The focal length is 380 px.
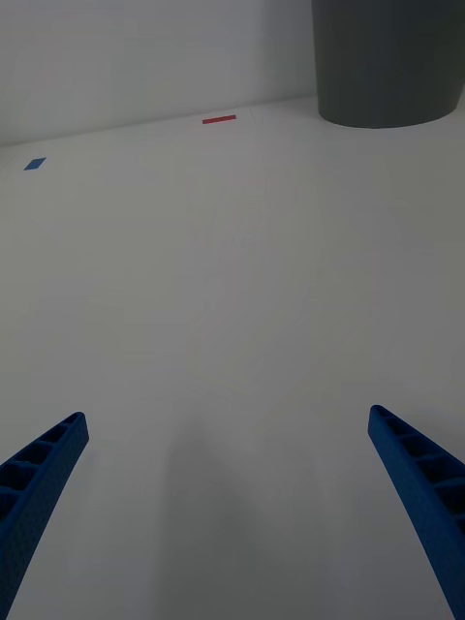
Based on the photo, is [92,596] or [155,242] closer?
[92,596]

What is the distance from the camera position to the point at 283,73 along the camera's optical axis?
1.694ft

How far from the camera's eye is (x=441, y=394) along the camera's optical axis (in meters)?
0.17

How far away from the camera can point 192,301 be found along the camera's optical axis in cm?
24.3

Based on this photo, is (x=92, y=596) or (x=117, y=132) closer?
(x=92, y=596)

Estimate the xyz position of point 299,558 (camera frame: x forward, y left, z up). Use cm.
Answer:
(13.4, -2.4, -8.7)

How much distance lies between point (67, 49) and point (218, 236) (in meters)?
0.40

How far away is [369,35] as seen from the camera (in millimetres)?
357

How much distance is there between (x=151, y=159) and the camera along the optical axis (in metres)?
0.44

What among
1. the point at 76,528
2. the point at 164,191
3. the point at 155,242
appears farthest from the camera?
the point at 164,191

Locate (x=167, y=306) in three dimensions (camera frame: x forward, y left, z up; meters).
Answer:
(0.243, 0.041, 0.003)

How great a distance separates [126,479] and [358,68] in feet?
1.39

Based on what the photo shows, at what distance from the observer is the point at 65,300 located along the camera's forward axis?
263 mm

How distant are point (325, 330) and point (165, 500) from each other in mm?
117

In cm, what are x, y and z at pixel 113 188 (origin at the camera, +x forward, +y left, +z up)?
(39.2, 12.1, 12.8)

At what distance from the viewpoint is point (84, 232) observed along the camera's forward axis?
1.088 feet

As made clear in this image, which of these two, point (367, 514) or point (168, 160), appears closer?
point (367, 514)

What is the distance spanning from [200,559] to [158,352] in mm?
107

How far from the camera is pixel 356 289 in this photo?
230mm

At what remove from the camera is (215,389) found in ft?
0.63

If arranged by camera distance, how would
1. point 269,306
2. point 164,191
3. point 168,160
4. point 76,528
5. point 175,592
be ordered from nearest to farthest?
point 175,592, point 76,528, point 269,306, point 164,191, point 168,160

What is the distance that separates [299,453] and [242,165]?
31.0cm

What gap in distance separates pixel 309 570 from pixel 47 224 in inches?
13.50
